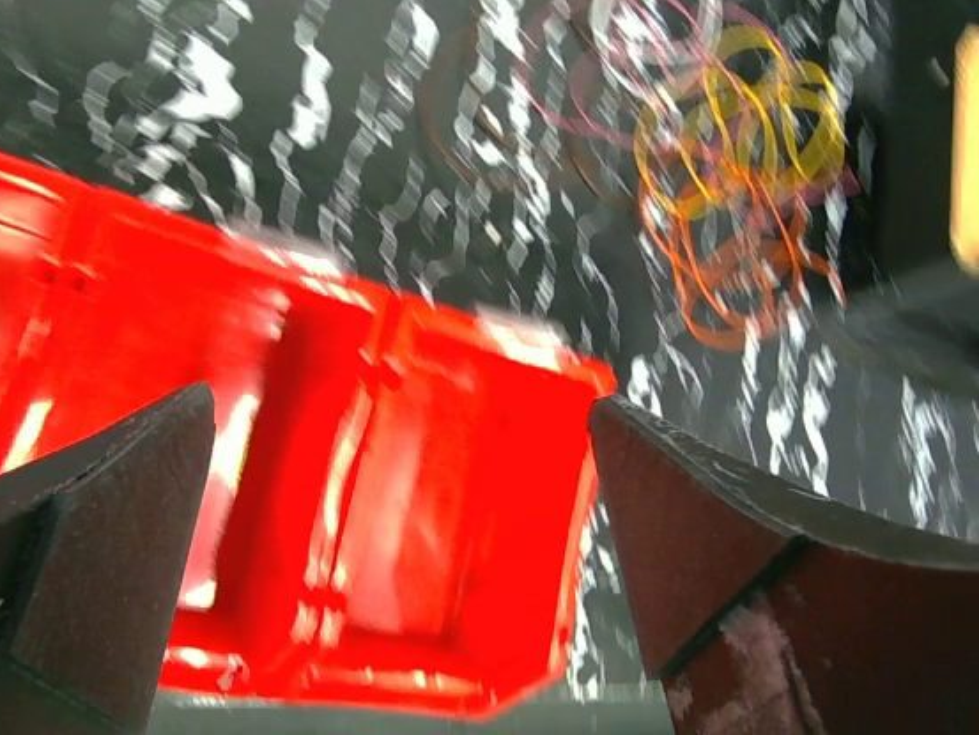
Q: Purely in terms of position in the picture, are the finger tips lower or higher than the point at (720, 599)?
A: higher
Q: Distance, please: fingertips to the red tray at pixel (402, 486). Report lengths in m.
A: ~0.226 metres
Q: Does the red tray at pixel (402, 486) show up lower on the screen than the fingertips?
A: yes
